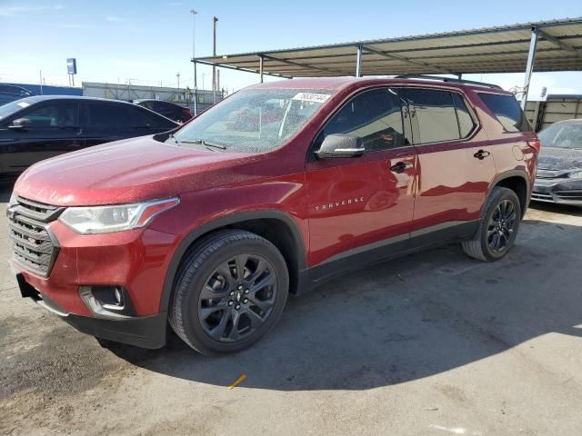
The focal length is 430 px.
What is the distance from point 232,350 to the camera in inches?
107

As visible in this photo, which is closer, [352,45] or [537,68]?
[352,45]

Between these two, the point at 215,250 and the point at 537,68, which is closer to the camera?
the point at 215,250

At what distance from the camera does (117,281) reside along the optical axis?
2230 millimetres

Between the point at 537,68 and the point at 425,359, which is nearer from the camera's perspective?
the point at 425,359

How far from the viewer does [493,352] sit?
287 centimetres

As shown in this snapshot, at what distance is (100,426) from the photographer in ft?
6.98

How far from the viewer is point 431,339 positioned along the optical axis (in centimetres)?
301

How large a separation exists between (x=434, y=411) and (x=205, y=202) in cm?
168

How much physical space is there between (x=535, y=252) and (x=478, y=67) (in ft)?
50.6

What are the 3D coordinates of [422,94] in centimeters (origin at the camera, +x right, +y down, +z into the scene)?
(115, -108, 373)

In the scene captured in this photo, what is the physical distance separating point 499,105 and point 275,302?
3.31 metres

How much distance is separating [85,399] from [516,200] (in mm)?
4407

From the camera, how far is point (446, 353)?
2.83 m

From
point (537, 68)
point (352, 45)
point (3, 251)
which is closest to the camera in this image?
point (3, 251)

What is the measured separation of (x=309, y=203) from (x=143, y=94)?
40837mm

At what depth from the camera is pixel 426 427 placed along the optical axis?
2170 mm

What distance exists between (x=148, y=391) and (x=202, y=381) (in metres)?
0.30

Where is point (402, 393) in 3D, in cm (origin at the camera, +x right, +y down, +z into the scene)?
(63, 100, 242)

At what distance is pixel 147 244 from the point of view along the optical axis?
2.23m

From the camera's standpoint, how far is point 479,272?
14.2 ft

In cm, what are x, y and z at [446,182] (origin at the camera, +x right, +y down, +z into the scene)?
(139, -32, 380)

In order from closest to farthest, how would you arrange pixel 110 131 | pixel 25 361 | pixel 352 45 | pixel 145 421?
pixel 145 421, pixel 25 361, pixel 110 131, pixel 352 45
